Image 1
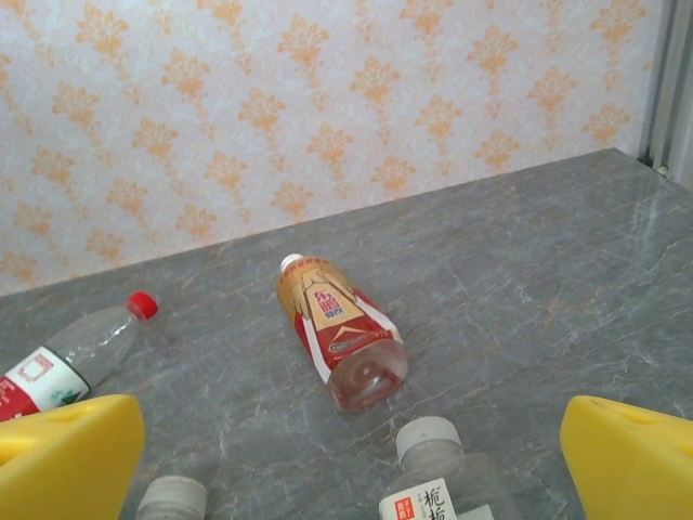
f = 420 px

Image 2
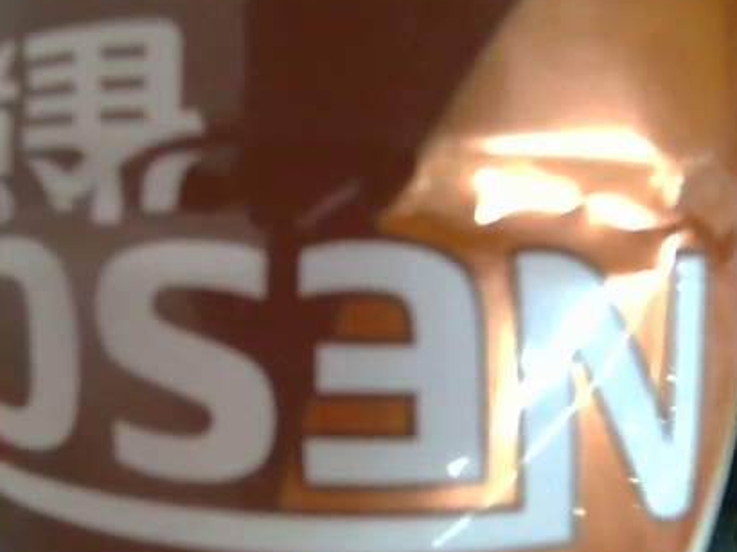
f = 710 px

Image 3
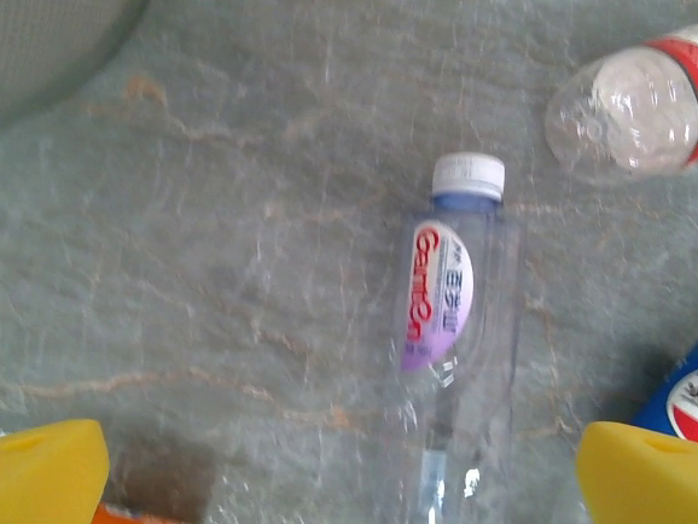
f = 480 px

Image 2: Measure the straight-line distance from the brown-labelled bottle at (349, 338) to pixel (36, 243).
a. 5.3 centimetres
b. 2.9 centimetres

b

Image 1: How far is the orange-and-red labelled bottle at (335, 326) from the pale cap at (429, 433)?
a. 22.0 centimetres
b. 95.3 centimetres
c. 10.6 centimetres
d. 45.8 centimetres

c

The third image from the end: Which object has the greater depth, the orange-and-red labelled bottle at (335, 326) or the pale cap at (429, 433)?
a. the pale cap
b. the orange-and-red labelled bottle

b

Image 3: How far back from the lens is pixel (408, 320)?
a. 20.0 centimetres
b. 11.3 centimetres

a

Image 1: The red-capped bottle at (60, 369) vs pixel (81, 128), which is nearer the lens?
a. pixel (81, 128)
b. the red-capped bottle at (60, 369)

b

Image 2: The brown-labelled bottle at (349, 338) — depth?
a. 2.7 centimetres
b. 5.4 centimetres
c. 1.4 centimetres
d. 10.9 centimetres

b

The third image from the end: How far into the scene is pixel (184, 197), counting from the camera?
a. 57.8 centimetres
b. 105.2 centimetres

a

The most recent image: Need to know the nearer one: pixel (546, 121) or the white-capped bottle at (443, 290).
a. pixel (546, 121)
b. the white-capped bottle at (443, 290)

b

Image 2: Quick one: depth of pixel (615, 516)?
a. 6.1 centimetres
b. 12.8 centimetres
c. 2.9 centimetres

a

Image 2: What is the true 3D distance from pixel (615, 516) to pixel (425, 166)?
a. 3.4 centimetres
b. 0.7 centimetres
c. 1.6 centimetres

a

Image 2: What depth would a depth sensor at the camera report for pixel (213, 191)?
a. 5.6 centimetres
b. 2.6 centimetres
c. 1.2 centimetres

a

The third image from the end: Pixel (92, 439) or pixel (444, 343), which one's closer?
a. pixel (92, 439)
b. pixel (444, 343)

a

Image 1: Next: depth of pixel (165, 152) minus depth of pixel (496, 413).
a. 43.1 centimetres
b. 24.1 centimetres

b

